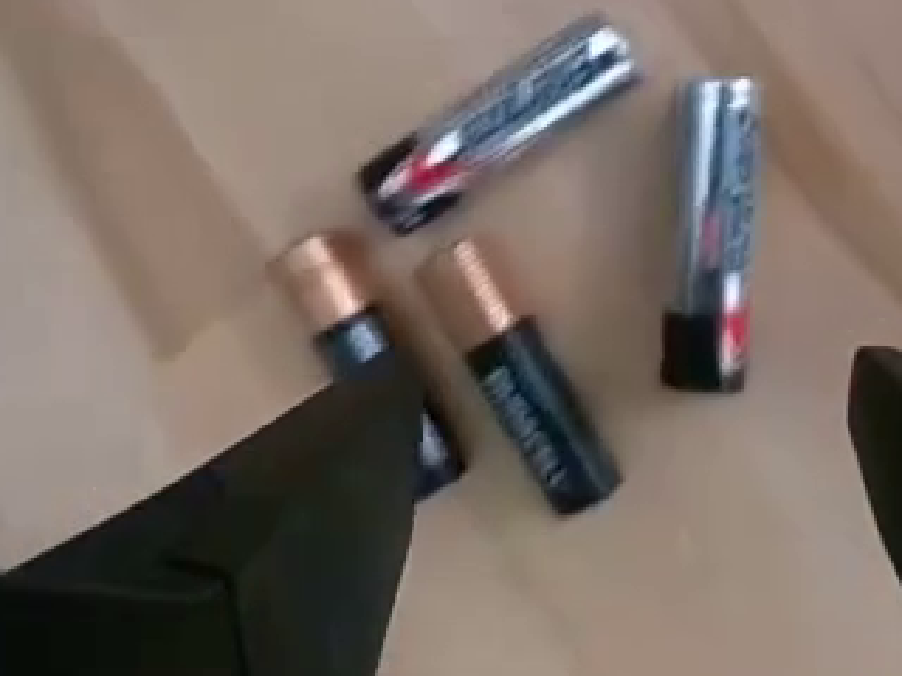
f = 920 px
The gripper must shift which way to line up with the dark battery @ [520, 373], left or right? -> Left
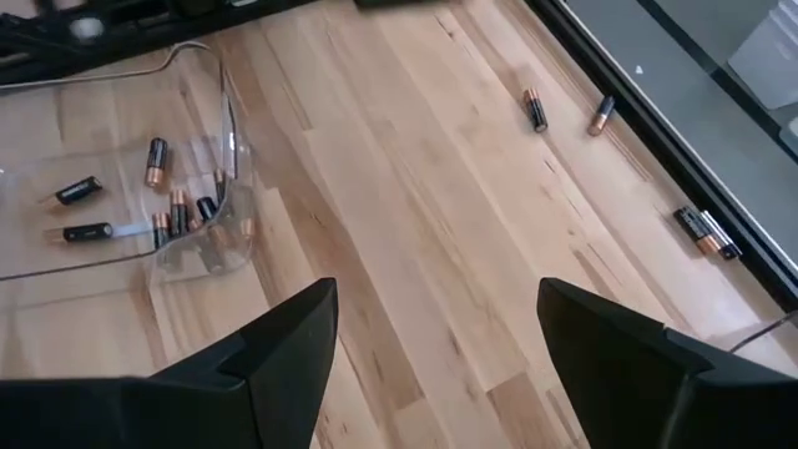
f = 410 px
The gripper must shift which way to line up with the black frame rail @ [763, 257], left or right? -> Right
